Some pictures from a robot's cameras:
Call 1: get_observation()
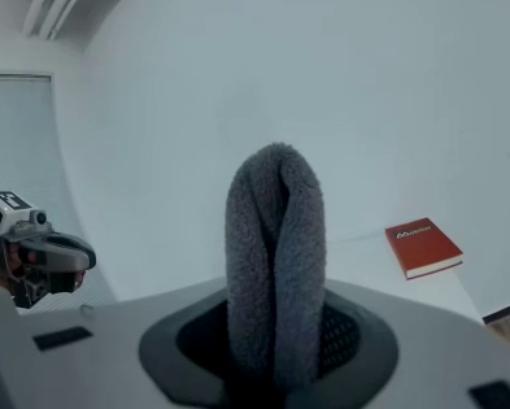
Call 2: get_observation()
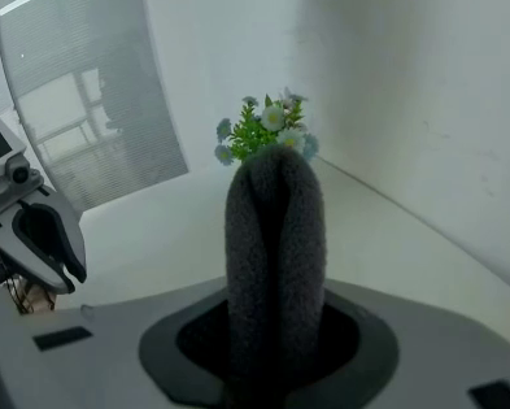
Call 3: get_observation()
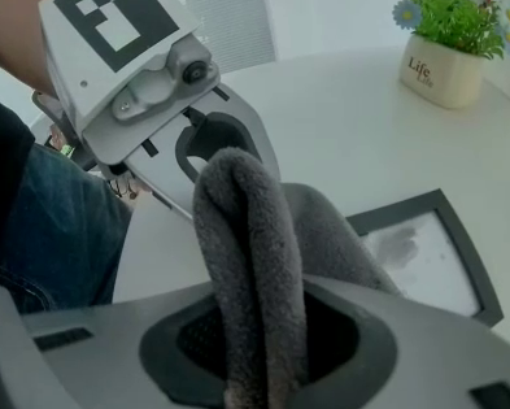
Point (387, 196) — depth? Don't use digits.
fifteen centimetres

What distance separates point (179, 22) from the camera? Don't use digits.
nine centimetres

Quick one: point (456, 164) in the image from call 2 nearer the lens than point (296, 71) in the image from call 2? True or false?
true

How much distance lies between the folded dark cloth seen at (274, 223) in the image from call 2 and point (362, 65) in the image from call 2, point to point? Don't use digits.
thirty-three centimetres

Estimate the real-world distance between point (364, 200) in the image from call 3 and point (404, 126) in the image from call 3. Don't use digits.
twelve centimetres

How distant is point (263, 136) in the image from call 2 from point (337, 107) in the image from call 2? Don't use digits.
nineteen centimetres

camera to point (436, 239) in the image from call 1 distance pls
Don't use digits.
forty-five centimetres

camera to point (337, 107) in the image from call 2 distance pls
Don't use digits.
thirty-four centimetres

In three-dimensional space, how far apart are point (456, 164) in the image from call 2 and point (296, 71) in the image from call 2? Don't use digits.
thirty-nine centimetres

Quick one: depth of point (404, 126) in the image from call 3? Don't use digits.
eighteen centimetres

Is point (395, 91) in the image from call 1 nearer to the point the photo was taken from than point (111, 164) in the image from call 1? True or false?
true

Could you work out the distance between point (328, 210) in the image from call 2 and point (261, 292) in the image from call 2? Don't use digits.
twenty-eight centimetres

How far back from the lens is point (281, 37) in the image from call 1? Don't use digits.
fifty-seven centimetres

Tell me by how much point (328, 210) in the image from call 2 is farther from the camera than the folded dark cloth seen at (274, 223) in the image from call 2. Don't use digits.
twenty-four centimetres

